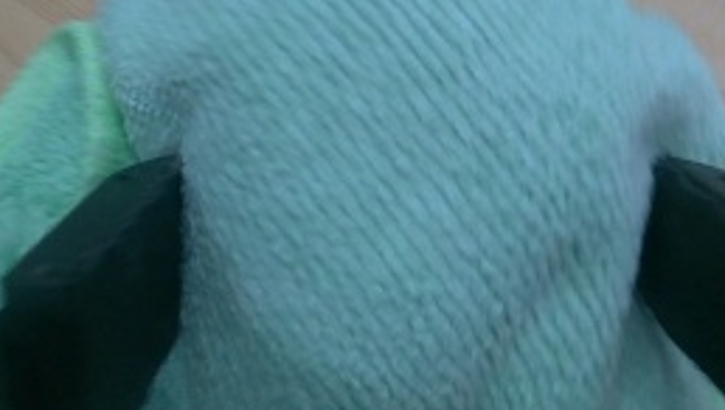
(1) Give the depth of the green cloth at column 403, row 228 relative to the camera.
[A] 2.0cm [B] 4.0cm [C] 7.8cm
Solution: C
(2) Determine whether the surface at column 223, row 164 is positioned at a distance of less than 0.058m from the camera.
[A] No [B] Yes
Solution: A
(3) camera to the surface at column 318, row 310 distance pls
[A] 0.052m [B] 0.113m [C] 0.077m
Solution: C
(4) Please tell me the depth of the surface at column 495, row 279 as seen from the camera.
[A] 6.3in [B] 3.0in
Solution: B
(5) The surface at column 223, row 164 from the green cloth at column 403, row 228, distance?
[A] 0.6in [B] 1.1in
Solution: B
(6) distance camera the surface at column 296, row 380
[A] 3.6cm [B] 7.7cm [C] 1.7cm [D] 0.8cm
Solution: B
